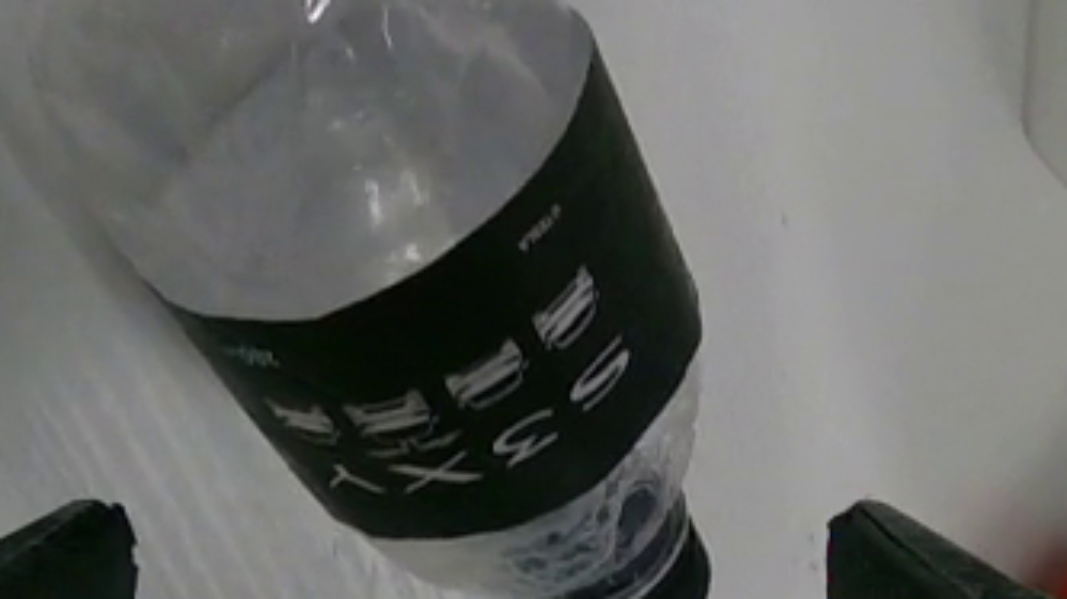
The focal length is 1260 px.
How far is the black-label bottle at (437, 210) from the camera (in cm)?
14.7
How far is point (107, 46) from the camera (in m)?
0.163
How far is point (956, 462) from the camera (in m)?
0.279
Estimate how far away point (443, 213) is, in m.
0.135
